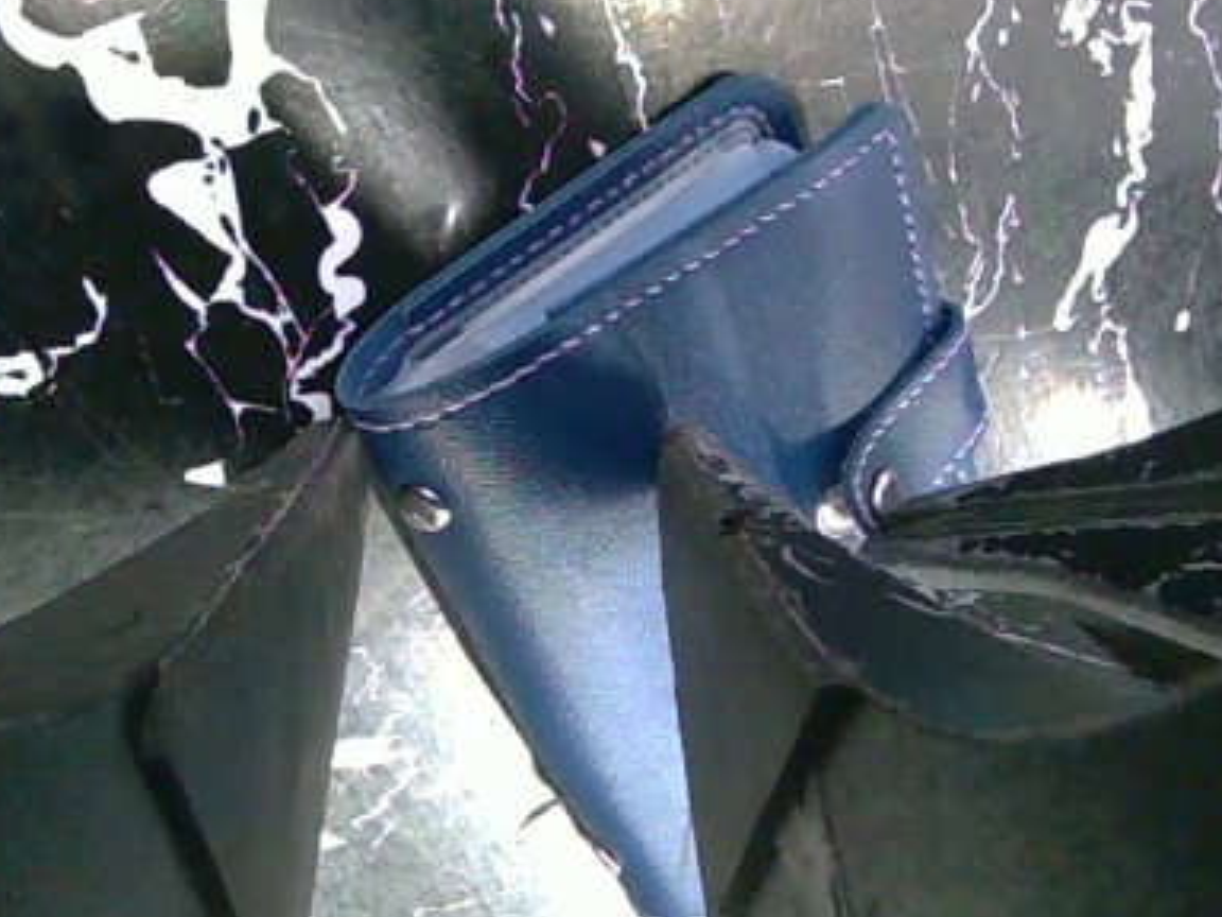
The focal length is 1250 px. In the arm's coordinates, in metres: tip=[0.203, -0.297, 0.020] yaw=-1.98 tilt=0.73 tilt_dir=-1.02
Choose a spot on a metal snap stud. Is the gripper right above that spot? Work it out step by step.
Metal snap stud: at (421, 504)
Spot straight below the gripper: (504, 452)
Error right in the picture ≈ -0.010 m
Error up in the picture ≈ -0.003 m
Picture right, in the arm's axes = (cos(yaw), sin(yaw)) = (cos(-1.98), sin(-1.98)) = (-0.398, -0.917)
Picture up, in the arm's axes = (-sin(yaw), cos(yaw)) = (0.917, -0.398)
Move = error right × picture right + error up × picture up = -0.010 × (-0.398, -0.917) + (-0.003) × (0.917, -0.398) = (0.001, 0.010) m
New position = tip + move = (0.203, -0.297) + (0.001, 0.010) = (0.204, -0.287) m
Length of the move = √(0.001² + 0.010²) = 0.010 m
Lined up (within 0.02 m)? 0.010 < 0.02, so yes
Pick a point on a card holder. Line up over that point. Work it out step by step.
Card holder: at (723, 281)
Spot straight below the gripper: (504, 452)
Error right in the picture ≈ 0.026 m
Error up in the picture ≈ 0.020 m
Picture right, in the arm's axes = (cos(yaw), sin(yaw)) = (cos(-1.98), sin(-1.98)) = (-0.398, -0.917)
Picture up, in the arm's axes = (-sin(yaw), cos(yaw)) = (0.917, -0.398)
Move = error right × picture right + error up × picture up = 0.026 × (-0.398, -0.917) + 0.020 × (0.917, -0.398) = (0.008, -0.032) m
New position = tip + move = (0.203, -0.297) + (0.008, -0.032) = (0.211, -0.329) m
Length of the move = √(0.008² + (-0.032)²) = 0.033 m
Already lined up (within 0.02 m)? 0.033 ≥ 0.02, so no
